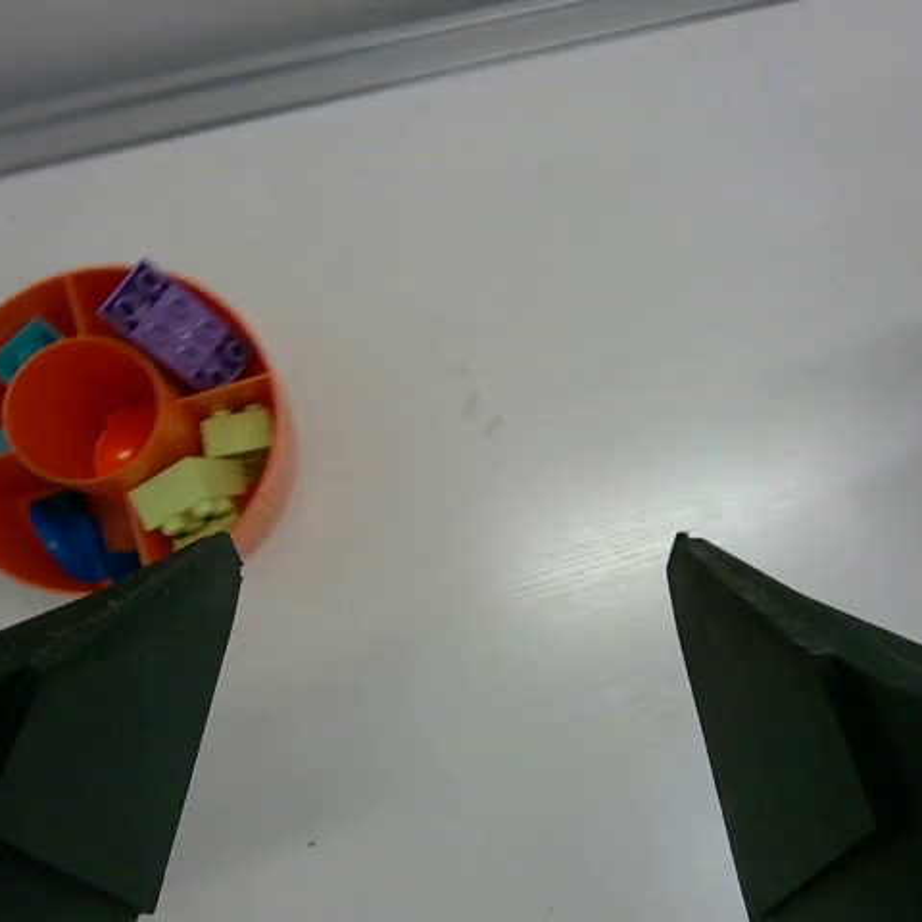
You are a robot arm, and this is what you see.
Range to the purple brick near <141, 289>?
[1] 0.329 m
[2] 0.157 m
1
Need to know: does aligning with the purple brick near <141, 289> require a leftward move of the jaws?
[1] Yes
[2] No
1
